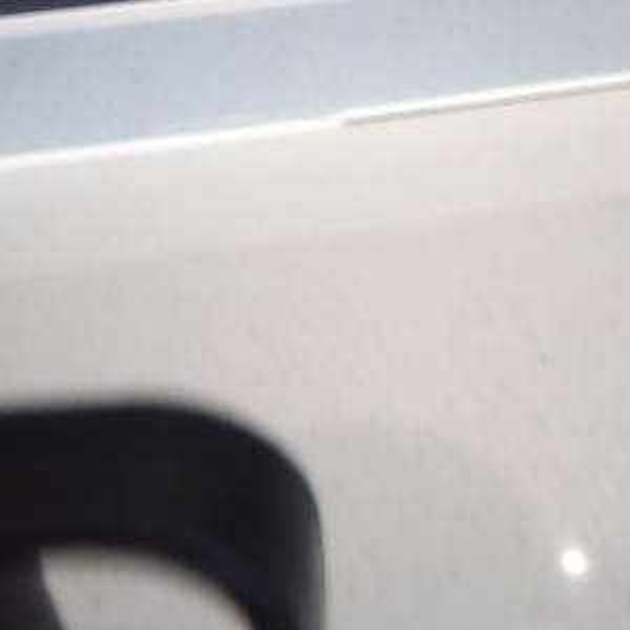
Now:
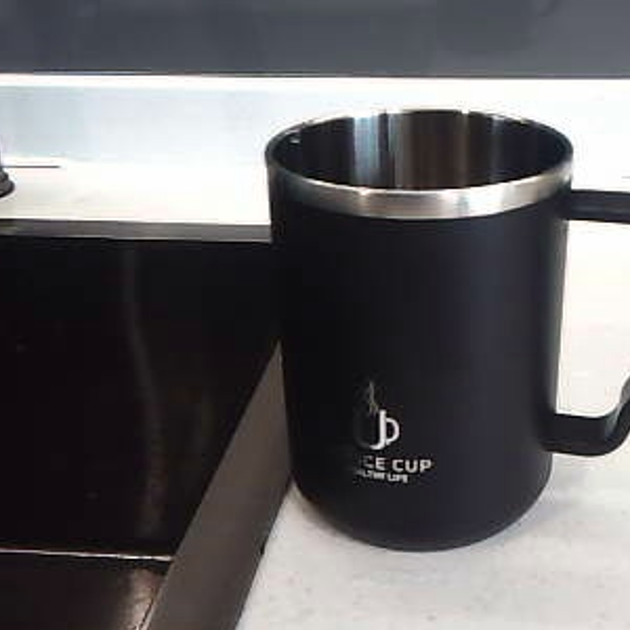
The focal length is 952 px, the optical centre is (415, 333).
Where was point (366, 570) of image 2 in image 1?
out of view
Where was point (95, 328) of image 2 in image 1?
out of view
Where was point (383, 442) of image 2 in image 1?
out of view
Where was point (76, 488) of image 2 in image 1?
out of view
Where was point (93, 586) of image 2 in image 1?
out of view
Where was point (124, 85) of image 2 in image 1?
out of view
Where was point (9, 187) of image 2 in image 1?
out of view
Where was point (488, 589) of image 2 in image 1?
out of view
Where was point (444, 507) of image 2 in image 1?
out of view
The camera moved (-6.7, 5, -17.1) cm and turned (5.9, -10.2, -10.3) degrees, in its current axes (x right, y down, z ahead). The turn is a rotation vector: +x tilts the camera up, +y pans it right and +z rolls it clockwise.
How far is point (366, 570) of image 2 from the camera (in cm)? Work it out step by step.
Match in image 1: out of view, so can't triangulate
Depth by eye ≈ 26.5 cm
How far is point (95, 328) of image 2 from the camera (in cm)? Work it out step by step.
Match in image 1: out of view, so can't triangulate
Depth by eye ≈ 50.5 cm
